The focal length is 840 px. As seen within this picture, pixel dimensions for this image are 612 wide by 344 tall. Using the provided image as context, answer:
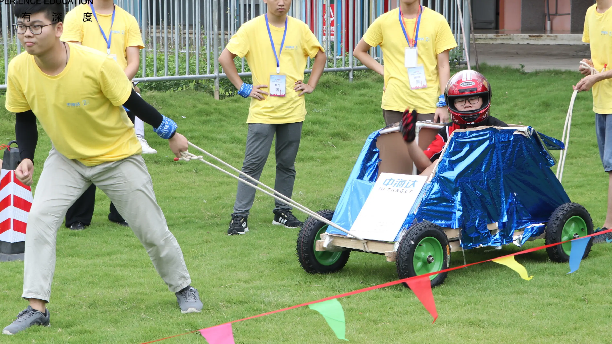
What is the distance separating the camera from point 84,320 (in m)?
4.46

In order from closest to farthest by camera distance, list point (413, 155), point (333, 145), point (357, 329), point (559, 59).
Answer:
point (357, 329), point (413, 155), point (333, 145), point (559, 59)

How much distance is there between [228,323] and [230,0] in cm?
900

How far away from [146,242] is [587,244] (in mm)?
2882

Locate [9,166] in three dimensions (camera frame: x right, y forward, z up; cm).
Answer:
(-220, 624, 4)

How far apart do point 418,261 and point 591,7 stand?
7.92 feet

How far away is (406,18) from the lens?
6704 mm

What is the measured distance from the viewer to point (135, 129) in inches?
309

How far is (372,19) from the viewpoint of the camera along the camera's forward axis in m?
13.1

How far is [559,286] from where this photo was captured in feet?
16.3

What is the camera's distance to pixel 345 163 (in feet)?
32.1

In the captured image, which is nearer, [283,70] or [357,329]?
[357,329]

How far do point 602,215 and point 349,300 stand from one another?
3058mm

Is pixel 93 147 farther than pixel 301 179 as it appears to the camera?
No

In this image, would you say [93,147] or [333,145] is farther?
[333,145]

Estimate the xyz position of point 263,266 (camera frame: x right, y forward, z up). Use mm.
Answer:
(-285, 5631, -631)

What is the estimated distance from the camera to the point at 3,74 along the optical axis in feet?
36.6

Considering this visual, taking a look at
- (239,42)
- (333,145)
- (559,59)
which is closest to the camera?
(239,42)

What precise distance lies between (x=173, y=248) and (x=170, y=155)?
5.55 m

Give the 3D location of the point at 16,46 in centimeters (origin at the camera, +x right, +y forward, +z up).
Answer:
(-383, 1110, 166)

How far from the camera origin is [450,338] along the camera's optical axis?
4119 millimetres

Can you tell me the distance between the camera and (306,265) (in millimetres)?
5288

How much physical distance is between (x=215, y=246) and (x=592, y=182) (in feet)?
13.4
